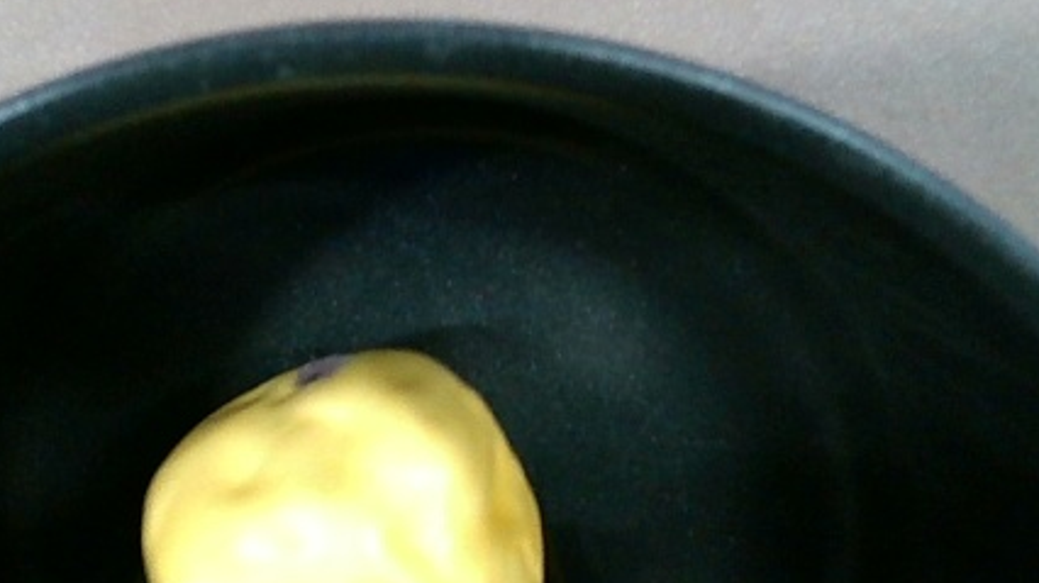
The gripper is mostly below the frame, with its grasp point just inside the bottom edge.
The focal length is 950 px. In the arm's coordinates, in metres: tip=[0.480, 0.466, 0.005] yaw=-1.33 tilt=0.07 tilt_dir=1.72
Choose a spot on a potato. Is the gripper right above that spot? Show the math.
Potato: pixel (342, 572)
Going straight down, the gripper lands at: (358, 564)
Gap right in the picture ≈ 0.004 m
Gap up in the picture ≈ 0.021 m
Picture right, in the arm's axes = (cos(yaw), sin(yaw)) = (cos(-1.33), sin(-1.33)) = (0.238, -0.971)
Picture up, in the arm's axes = (-sin(yaw), cos(yaw)) = (0.971, 0.238)
Move = gap right · picture right + gap up · picture up = 0.004 · (0.238, -0.971) + 0.021 · (0.971, 0.238) = (0.021, 0.001) m
New position = tip + move = (0.480, 0.466) + (0.021, 0.001) = (0.501, 0.467) m
Distance to move = √(0.021² + 0.001²) = 0.021 m
Lined up (within 0.02 m)? 0.021 ≥ 0.02, so no
